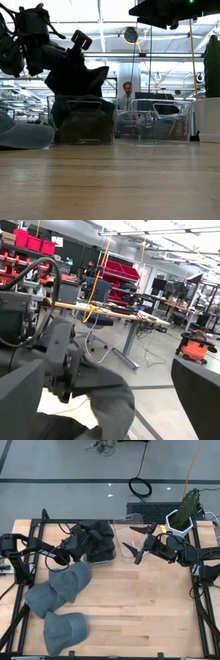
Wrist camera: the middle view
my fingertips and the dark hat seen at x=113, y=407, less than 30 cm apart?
yes
